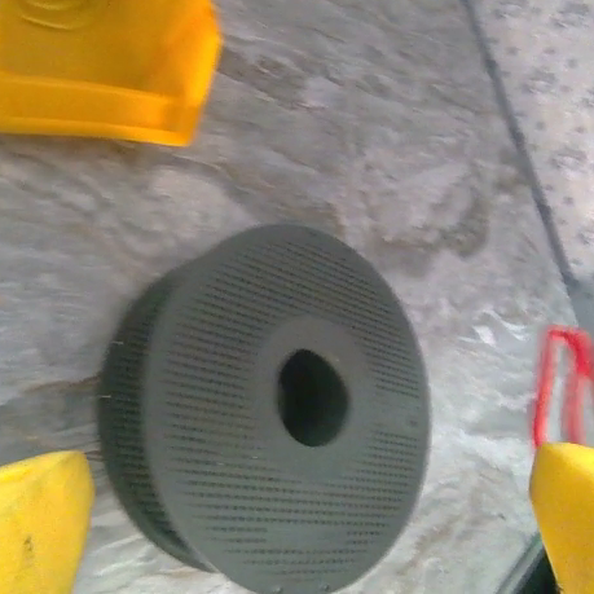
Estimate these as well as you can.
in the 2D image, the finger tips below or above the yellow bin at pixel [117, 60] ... below
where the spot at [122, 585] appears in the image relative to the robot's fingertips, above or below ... below
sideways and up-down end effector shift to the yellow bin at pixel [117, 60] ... left 12 cm, up 6 cm
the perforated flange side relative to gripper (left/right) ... left
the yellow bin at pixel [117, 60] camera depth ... 33 cm
